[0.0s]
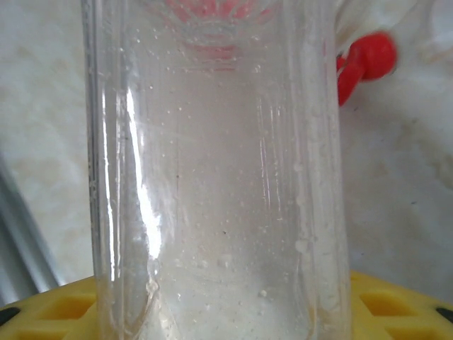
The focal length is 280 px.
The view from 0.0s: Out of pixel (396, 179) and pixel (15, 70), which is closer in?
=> Pixel (396, 179)
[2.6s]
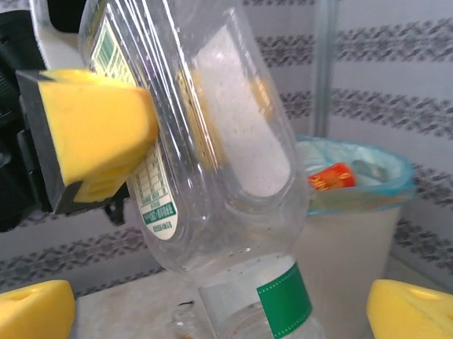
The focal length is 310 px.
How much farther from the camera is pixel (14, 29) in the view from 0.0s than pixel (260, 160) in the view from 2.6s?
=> 18.1 centimetres
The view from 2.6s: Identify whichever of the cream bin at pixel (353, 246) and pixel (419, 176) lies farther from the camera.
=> Pixel (419, 176)
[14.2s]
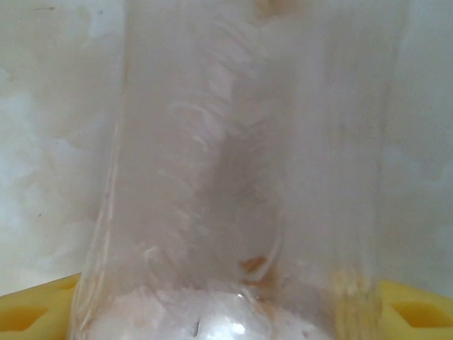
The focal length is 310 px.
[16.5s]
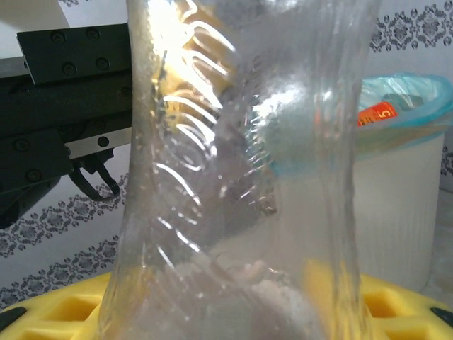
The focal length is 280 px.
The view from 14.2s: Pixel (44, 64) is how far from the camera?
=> 10.9 centimetres
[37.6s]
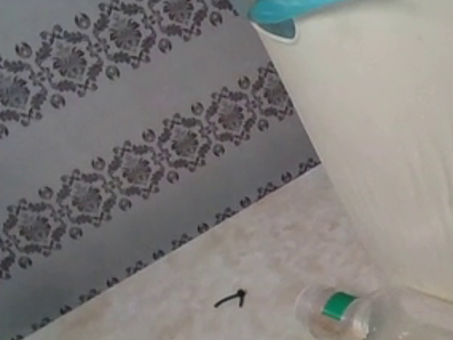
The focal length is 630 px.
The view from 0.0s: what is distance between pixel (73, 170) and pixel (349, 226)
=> 22.0 centimetres
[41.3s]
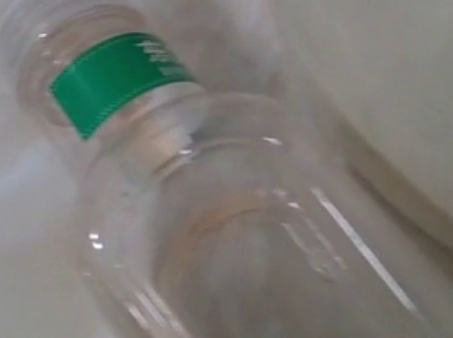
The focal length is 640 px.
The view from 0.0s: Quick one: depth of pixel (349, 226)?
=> 19.3 centimetres
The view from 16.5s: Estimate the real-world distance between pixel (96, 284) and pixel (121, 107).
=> 10.2 centimetres
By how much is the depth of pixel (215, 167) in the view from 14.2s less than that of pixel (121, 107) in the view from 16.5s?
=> 5.1 centimetres
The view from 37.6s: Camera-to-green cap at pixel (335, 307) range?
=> 44.3 centimetres
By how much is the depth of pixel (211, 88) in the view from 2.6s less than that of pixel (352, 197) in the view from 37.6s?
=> 32.7 centimetres
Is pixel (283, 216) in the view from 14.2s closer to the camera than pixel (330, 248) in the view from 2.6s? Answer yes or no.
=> Yes
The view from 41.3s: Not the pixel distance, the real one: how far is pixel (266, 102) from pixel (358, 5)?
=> 8.6 centimetres
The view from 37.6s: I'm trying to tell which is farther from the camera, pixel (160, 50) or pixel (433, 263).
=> Pixel (160, 50)
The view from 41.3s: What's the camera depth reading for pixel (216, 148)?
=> 16.0 centimetres
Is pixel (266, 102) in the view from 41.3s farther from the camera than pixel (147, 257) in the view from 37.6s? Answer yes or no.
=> No
